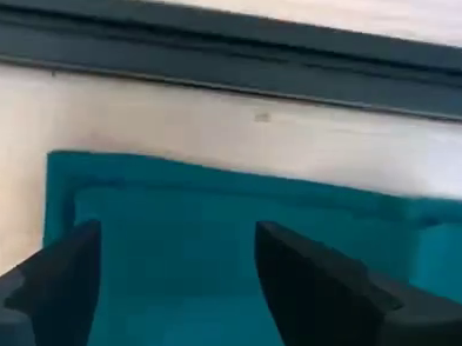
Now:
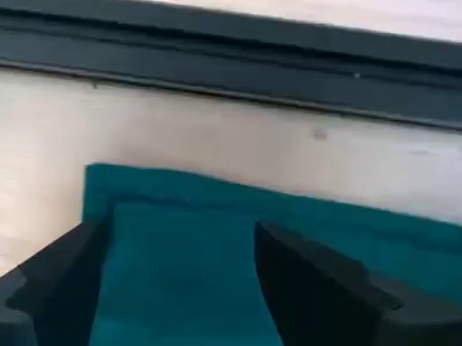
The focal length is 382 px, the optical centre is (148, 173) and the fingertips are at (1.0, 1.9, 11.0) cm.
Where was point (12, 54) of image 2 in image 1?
out of view
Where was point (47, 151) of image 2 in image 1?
[6, 139]
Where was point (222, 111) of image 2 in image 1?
[174, 97]
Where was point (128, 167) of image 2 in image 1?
[90, 153]
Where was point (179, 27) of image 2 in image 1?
[132, 18]
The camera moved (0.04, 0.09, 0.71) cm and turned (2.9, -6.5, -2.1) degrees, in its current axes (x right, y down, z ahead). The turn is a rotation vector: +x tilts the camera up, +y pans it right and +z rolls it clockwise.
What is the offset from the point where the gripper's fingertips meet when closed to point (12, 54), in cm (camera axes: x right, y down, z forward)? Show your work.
Match in image 1: out of view, so can't triangulate
Depth ~ 10.8 cm
Right of the camera = (x - centre x) * depth / focal length = (12 - 148) * 10.8 / 382 = -3.8 cm
Down from the camera = (y - centre y) * depth / focal length = (54 - 173) * 10.8 / 382 = -3.4 cm
Offset = (right, down, depth) - fingertips = (-3.8, -3.4, 10.8) - (1.0, 1.9, 11.0) = (-4.8, -5.3, -0.2) cm
If I closed now, would that point be between the fingertips? no
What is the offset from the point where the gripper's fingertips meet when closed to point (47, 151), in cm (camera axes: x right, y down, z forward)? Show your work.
Match in image 1: (6, 139)
Lens distortion: small
Corrected for the turn = (6, 139) rotated by (-2.9, 6.5, 2.1) degrees = (55, 155)
Parallax in x = 55 - 47 = 8 px, too small to triangulate
Depth ~ 12.2 cm
Right of the camera = (x - centre x) * depth / focal length = (47 - 148) * 12.2 / 382 = -3.2 cm
Down from the camera = (y - centre y) * depth / focal length = (151 - 173) * 12.2 / 382 = -0.7 cm
Offset = (right, down, depth) - fingertips = (-3.2, -0.7, 12.2) - (1.0, 1.9, 11.0) = (-4.2, -2.6, 1.2) cm
If I closed now, would that point be between the fingertips? no
